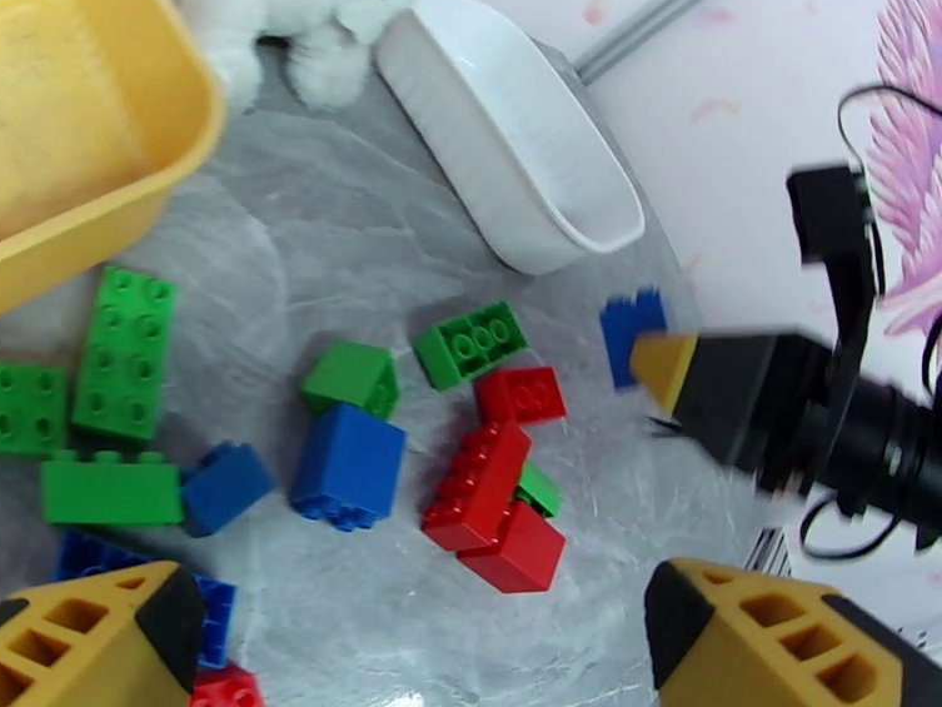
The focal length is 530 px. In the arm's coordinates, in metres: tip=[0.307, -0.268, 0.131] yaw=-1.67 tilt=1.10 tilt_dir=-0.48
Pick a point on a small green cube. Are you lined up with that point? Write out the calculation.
Small green cube: at (460, 348)
Going straight down, the gripper lands at: (241, 586)
Offset right in the picture: about 0.099 m
Offset up in the picture: about 0.128 m
Picture right, in the arm's axes = (cos(yaw), sin(yaw)) = (cos(-1.67), sin(-1.67)) = (-0.099, -0.995)
Picture up, in the arm's axes = (-sin(yaw), cos(yaw)) = (0.995, -0.099)
Move = offset right * picture right + offset up * picture up = 0.099 * (-0.099, -0.995) + 0.128 * (0.995, -0.099) = (0.118, -0.111) m
New position = tip + move = (0.307, -0.268) + (0.118, -0.111) = (0.425, -0.379) m
Length of the move = sqrt(0.118^2 + (-0.111)^2) = 0.162 m
Lined up (within 0.02 m)? 0.162 >= 0.02, so no
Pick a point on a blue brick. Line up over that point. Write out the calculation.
Blue brick: at (349, 464)
Going straight down, the gripper lands at: (241, 586)
Offset right in the picture: about 0.029 m
Offset up in the picture: about 0.051 m
Picture right, in the arm's axes = (cos(yaw), sin(yaw)) = (cos(-1.67), sin(-1.67)) = (-0.099, -0.995)
Picture up, in the arm's axes = (-sin(yaw), cos(yaw)) = (0.995, -0.099)
Move = offset right * picture right + offset up * picture up = 0.029 * (-0.099, -0.995) + 0.051 * (0.995, -0.099) = (0.048, -0.034) m
New position = tip + move = (0.307, -0.268) + (0.048, -0.034) = (0.355, -0.302) m
Length of the move = sqrt(0.048^2 + (-0.034)^2) = 0.059 m
Lined up already (within 0.02 m)? 0.059 >= 0.02, so no
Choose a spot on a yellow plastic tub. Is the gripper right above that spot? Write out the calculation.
Yellow plastic tub: at (81, 100)
Going straight down, the gripper lands at: (241, 586)
Offset right in the picture: about -0.133 m
Offset up in the picture: about 0.200 m
Picture right, in the arm's axes = (cos(yaw), sin(yaw)) = (cos(-1.67), sin(-1.67)) = (-0.099, -0.995)
Picture up, in the arm's axes = (-sin(yaw), cos(yaw)) = (0.995, -0.099)
Move = offset right * picture right + offset up * picture up = -0.133 * (-0.099, -0.995) + 0.200 * (0.995, -0.099) = (0.212, 0.113) m
New position = tip + move = (0.307, -0.268) + (0.212, 0.113) = (0.519, -0.155) m
Length of the move = sqrt(0.212^2 + 0.113^2) = 0.240 m
Lined up (within 0.02 m)? 0.240 >= 0.02, so no
